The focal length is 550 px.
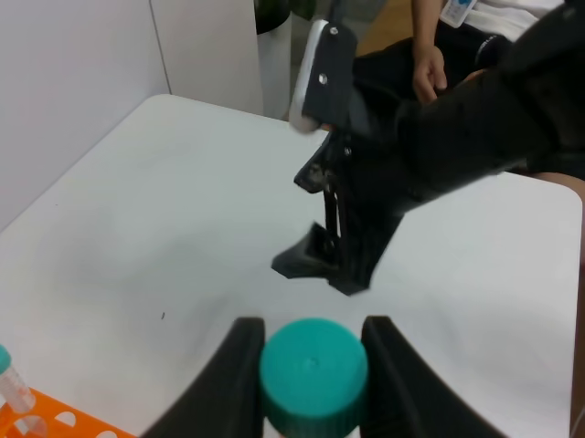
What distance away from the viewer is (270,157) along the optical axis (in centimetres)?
68.9

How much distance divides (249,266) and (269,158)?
18.0 centimetres

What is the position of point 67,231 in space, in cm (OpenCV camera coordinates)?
(-24.4, 1.0, 59.1)

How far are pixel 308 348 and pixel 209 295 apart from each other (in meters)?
0.44

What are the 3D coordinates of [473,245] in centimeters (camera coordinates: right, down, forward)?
(18.4, 2.5, 58.7)

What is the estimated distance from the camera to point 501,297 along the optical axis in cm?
53.8

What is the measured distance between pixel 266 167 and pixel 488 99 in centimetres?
40.9

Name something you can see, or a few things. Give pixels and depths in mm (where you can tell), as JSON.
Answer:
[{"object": "rack", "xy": [37, 421], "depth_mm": 391}, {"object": "seated person", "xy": [430, 64]}, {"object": "teal cap", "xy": [313, 372], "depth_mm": 97}]

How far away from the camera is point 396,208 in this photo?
0.36 m

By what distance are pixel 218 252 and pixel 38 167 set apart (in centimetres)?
22.5

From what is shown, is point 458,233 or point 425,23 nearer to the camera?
point 458,233

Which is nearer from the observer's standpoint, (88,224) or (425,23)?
(88,224)

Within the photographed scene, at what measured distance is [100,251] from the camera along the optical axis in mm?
571

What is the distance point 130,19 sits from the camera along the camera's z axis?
0.68m

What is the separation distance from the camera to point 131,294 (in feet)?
1.75

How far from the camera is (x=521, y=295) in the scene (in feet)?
1.77

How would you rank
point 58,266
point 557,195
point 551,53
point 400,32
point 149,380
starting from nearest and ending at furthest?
point 551,53 → point 149,380 → point 58,266 → point 557,195 → point 400,32

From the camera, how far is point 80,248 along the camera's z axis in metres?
0.57
